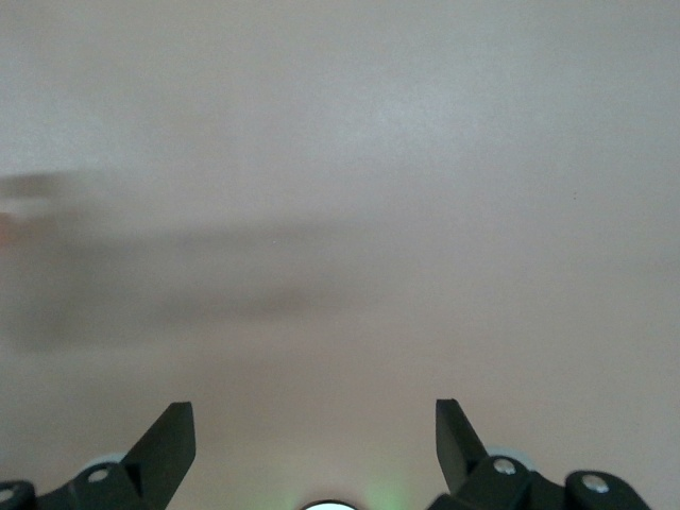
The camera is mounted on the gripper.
Roughly how far is pixel [88, 32] from pixel [557, 61] in the actual scene? Round it. Spell it out.
Answer:
sixty-two centimetres
Find the real distance, not the image one, between pixel [455, 106] and pixel [576, 443]. Round it. Spell it out.
Answer:
fifty-seven centimetres
Estimate, in the real 3D scene, the distance from pixel [442, 428] to pixel [490, 141]. Round it. Spell it out.
Answer:
fifty-one centimetres
quick check: pixel [23, 111] or pixel [442, 428] closer to cam?
Answer:
pixel [442, 428]
